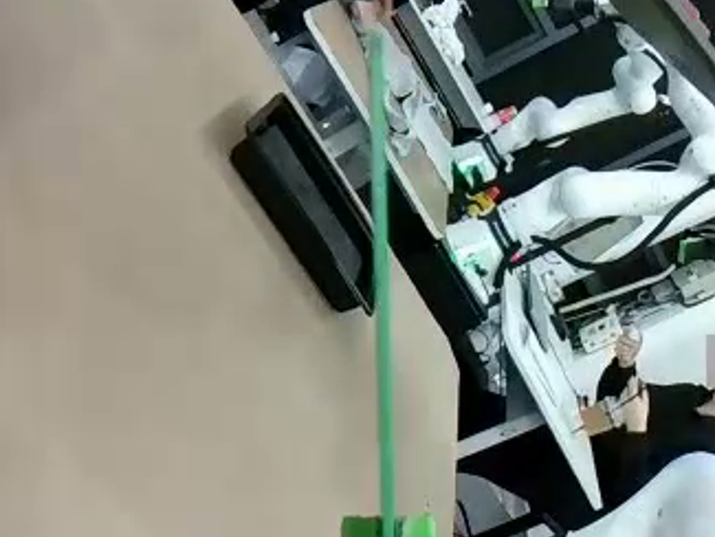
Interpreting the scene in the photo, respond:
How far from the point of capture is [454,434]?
79.3 centimetres

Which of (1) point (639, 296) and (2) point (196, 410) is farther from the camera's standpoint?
(1) point (639, 296)

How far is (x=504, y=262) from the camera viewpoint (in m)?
2.01

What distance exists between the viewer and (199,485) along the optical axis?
394 mm

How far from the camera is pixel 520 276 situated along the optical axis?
245.8 cm

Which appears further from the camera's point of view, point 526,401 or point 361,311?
point 526,401

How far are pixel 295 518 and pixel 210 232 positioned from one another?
20.2 cm

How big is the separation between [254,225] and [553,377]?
176.4cm

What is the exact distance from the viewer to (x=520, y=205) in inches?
75.68

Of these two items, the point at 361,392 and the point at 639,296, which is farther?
the point at 639,296

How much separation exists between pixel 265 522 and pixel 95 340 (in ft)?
0.47

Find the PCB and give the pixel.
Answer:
(379, 291)

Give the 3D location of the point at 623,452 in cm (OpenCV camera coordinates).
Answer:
(80.2, 54.5, 226.6)

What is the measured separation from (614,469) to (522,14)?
313.5 centimetres

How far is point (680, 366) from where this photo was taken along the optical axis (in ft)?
15.15

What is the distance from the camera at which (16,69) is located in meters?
0.42

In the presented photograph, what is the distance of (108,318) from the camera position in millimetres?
397

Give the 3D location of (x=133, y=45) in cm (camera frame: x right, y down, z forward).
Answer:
(-16.6, -16.7, 56.3)
